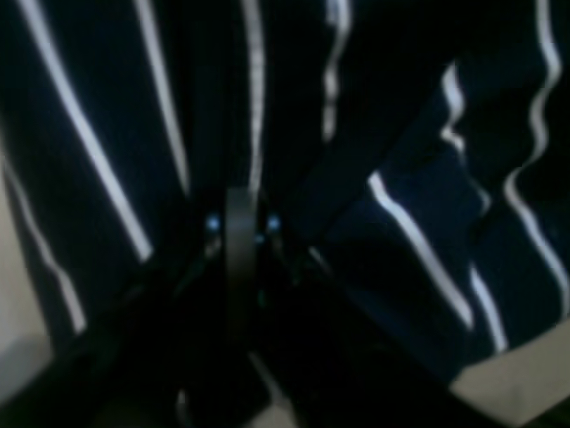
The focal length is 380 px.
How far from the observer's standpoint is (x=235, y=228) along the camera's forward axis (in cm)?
9.6

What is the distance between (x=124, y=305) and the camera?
0.224ft

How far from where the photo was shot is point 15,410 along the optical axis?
0.153 ft

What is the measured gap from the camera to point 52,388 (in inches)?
1.99

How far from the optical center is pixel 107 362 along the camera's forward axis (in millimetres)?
56

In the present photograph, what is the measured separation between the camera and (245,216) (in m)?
0.097

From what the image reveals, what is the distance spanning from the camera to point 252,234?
0.318 ft
